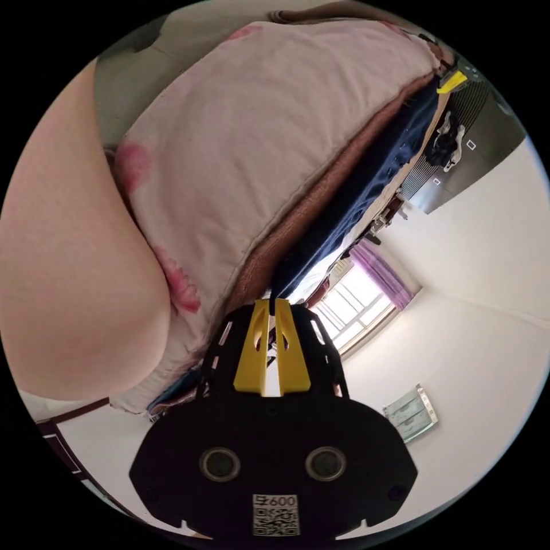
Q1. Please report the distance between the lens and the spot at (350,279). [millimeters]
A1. 4593

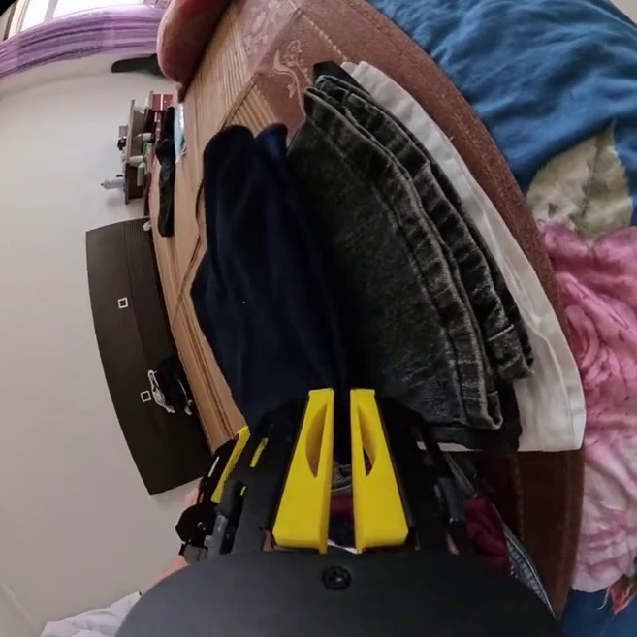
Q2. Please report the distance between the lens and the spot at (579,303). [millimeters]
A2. 139

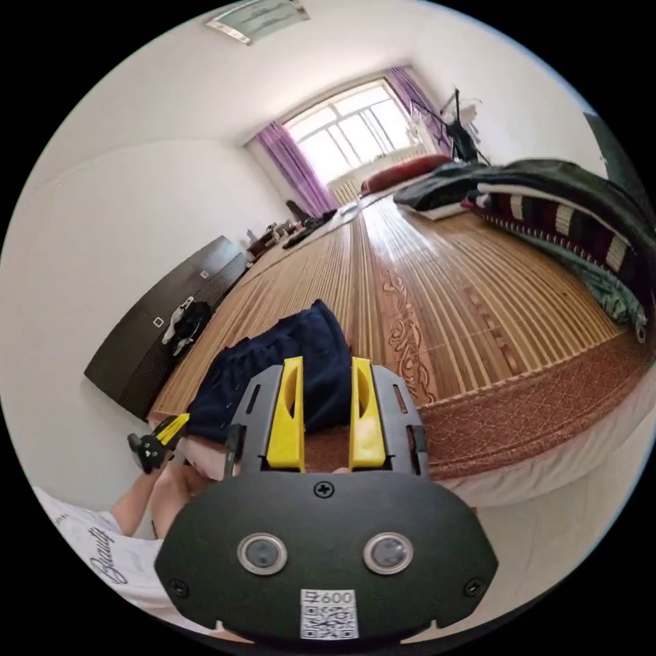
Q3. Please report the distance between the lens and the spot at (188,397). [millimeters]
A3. 680

